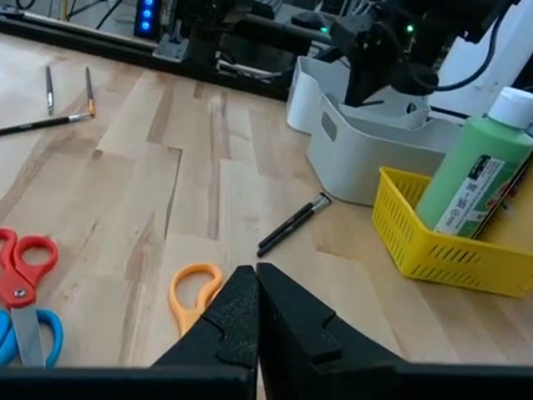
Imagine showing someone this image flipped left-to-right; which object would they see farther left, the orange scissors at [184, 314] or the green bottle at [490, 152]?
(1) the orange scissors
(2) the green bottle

2

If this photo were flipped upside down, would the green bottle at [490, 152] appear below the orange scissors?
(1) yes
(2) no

1

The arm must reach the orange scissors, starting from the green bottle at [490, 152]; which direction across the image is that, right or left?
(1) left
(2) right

1

